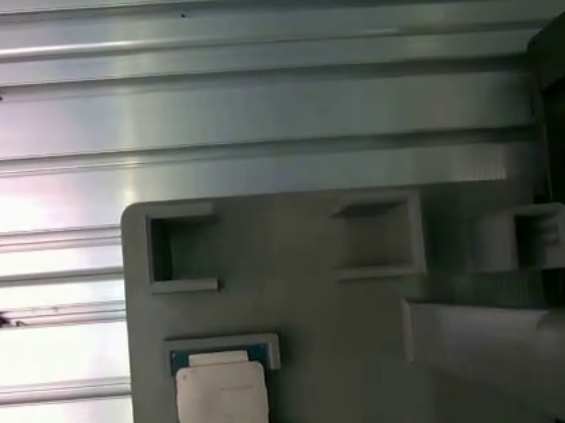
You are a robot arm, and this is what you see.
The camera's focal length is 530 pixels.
Depth check: which is nearer the camera, the spot at (546, 352) or the spot at (10, 67)?
(a) the spot at (546, 352)
(b) the spot at (10, 67)

a

Checking: how far is the table at (207, 108) from my camera right now?
(a) 5.9 centimetres
(b) 28.5 centimetres
(c) 13.0 centimetres

b

The spot at (10, 67) from the table at (207, 108), distance?
(a) 10.8 centimetres
(b) 7.3 centimetres

a

Can you estimate how far the spot at (400, 132) is from the spot at (432, 79)?
(a) 3.5 centimetres
(b) 6.1 centimetres

a

Distance of the spot at (432, 79) from the lens?
(a) 30.3 centimetres
(b) 15.1 centimetres

a

Which of the spot at (400, 132) or the spot at (144, 242) is the shorter distance from the camera?
(a) the spot at (144, 242)
(b) the spot at (400, 132)

a

For the log: distance between the spot at (144, 242) and the spot at (546, 352)?
(a) 7.7 centimetres
(b) 32.5 centimetres
(c) 15.8 centimetres

c

Say the depth of the spot at (167, 3).
(a) 115.3 centimetres
(b) 46.1 centimetres
(c) 29.1 centimetres
(d) 72.9 centimetres

c

